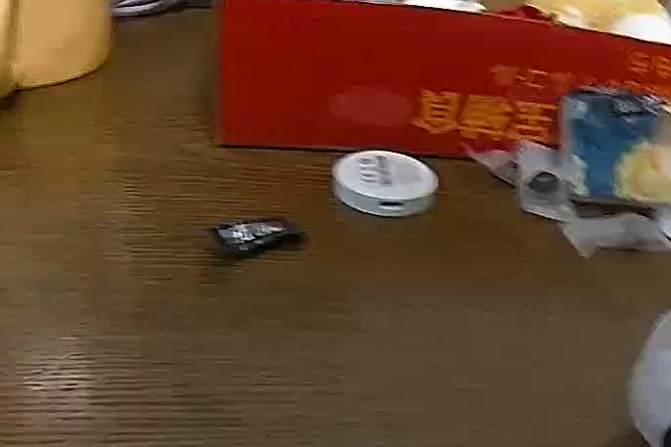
**Question:** Would the round white tin seen at (385,180) be too wide for fingers opened to 0.02 m?
**Answer:** yep

**Question:** If the small black wrapper seen at (253,233) were picked up and set down at the yellow mug seen at (30,13), which way would it have moved across the image: left or right?
**Answer:** left

**Question:** If the robot picked up the small black wrapper seen at (253,233), which horizontal direction would it need to carry it to reach the round white tin seen at (385,180)?
**Answer:** right

